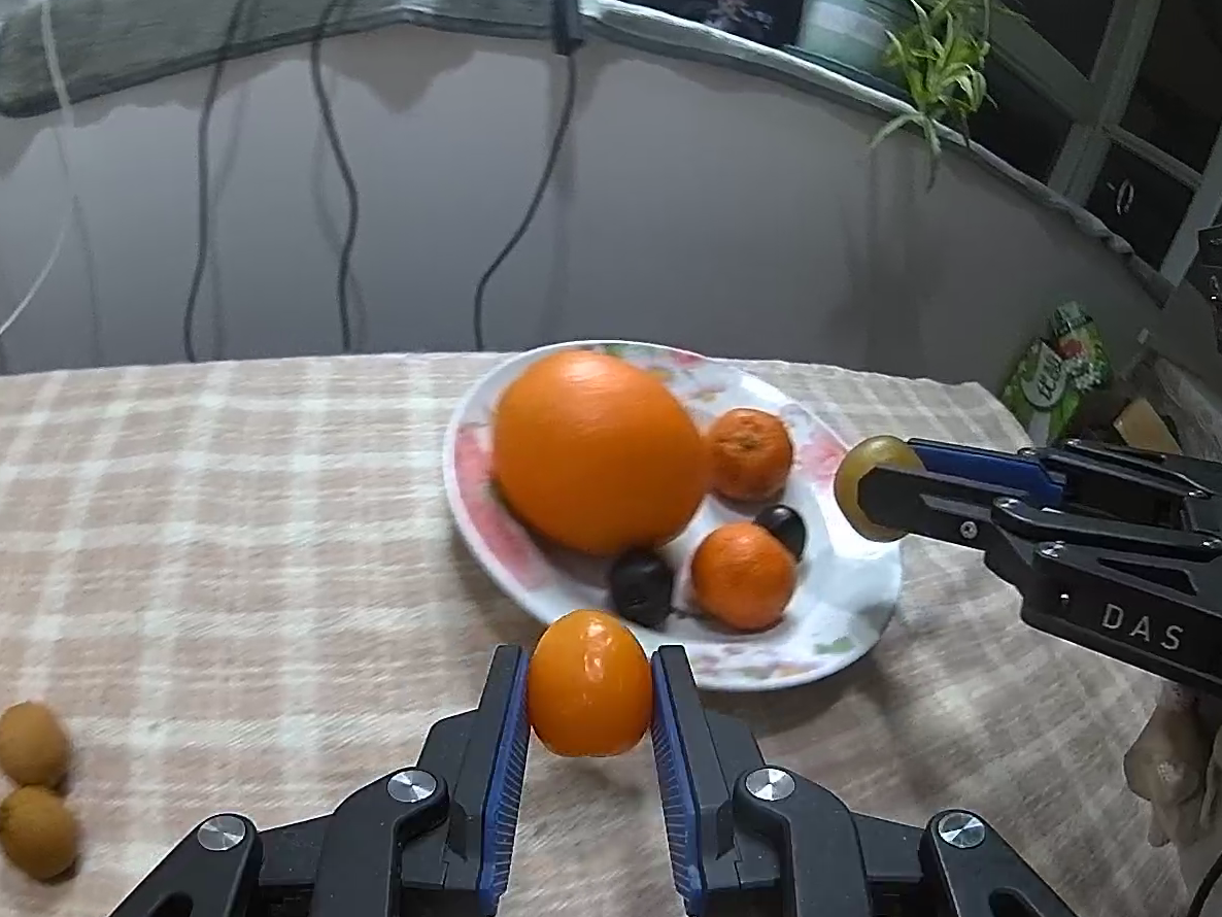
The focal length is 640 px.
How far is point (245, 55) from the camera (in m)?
0.287
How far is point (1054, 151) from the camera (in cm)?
134.0
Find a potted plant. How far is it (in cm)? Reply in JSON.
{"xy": [897, 14], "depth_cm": 39.7}
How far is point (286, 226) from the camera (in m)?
0.392
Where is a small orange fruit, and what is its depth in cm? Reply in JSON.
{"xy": [743, 573], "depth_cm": 19.9}
